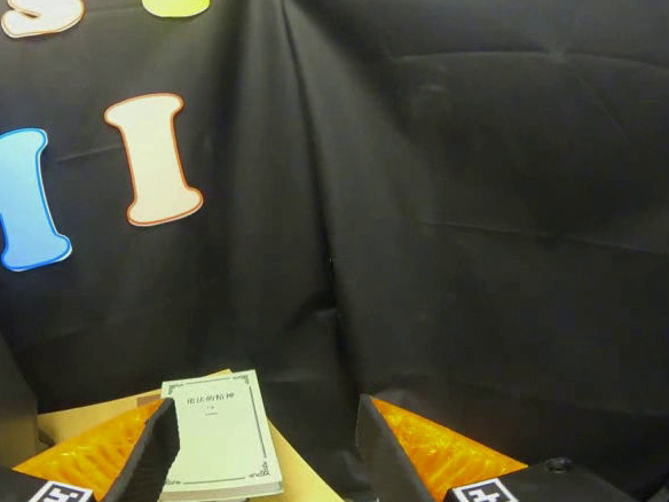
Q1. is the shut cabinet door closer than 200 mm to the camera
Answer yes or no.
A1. shut cabinet door not visible

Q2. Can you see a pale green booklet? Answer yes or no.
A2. yes

